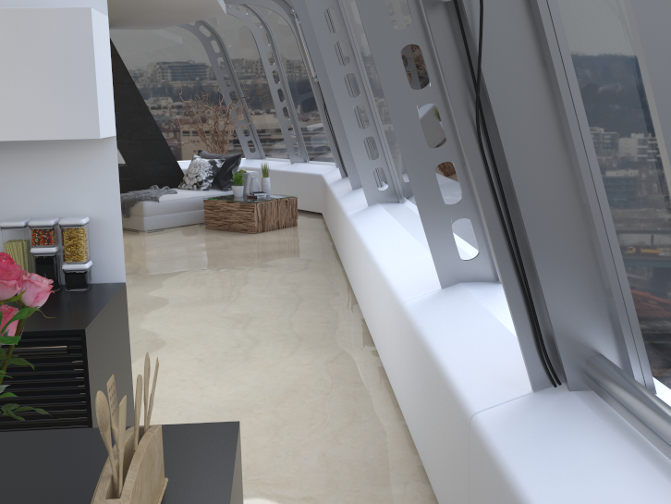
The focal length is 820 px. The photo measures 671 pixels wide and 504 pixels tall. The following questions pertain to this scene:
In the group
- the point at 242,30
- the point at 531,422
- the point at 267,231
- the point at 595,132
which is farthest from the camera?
the point at 242,30

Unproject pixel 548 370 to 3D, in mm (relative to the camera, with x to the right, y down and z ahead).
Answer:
(683, 379, 2630)

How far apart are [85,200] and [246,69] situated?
10.4 metres

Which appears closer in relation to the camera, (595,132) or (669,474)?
(669,474)

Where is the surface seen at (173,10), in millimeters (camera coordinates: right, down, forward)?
(-2128, -3164, 10741)

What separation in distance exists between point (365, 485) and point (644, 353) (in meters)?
1.55

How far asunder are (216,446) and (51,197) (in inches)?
84.3

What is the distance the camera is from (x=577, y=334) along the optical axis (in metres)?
2.54

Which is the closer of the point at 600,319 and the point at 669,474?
the point at 669,474

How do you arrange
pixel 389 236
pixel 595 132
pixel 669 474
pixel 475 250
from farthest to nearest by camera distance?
pixel 389 236, pixel 475 250, pixel 595 132, pixel 669 474

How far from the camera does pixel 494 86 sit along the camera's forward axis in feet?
7.85

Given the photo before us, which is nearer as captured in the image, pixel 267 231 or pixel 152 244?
pixel 152 244

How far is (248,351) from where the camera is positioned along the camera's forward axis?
5.56 m

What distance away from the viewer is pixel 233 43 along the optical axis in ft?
44.8

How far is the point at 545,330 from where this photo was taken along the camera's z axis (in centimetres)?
262

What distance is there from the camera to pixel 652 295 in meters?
2.23

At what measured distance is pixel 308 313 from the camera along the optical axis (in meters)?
6.54

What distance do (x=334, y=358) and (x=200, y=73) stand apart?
9.61 meters

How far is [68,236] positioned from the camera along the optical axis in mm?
3545

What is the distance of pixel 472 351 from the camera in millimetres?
3188

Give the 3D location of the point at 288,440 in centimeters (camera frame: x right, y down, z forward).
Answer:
(-23, 94, 407)

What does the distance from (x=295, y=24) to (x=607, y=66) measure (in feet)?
27.9

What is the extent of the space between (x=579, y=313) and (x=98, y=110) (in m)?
2.02
